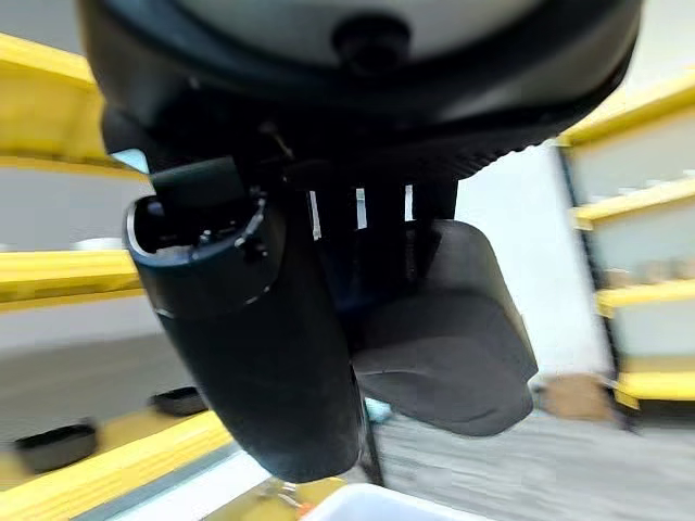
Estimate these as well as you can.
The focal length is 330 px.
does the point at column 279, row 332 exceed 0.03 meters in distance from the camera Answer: yes
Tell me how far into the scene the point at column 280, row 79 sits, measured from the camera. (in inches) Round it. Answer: about 2 inches
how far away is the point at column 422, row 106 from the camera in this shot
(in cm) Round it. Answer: about 5 centimeters
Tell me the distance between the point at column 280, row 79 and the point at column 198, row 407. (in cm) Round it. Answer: about 87 centimeters
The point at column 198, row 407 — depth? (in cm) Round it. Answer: about 77 centimeters
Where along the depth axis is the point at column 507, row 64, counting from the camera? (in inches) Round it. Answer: about 2 inches
